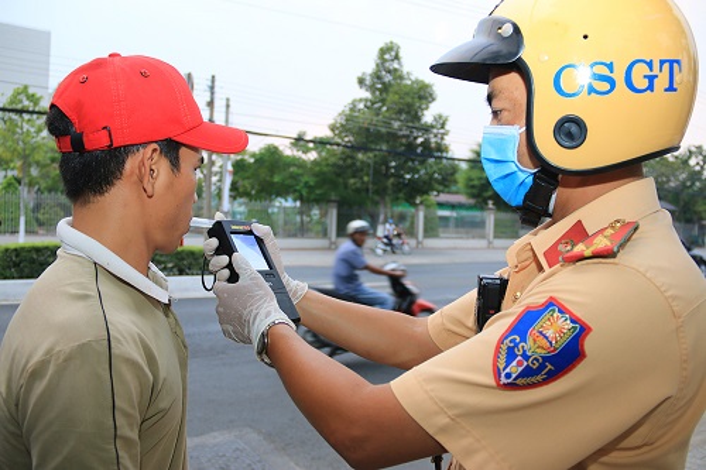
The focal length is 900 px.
Input: Would you mind estimating how wide the white glove at column 247, row 308 is? (Unit: feet) Answer in JSON.
Output: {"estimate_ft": 0.3}
Input: How long is the red baseball cap in reality? (Unit: feet) Answer in JSON.
Output: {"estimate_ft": 0.8}
Input: What's the range from the camera to the blue face mask? (Unit: feet) Answer in JSON.
Output: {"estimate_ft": 4.0}
Input: Depth reading at the white glove at column 247, row 308? (Unit: feet) Answer in JSON.
Output: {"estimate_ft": 4.1}
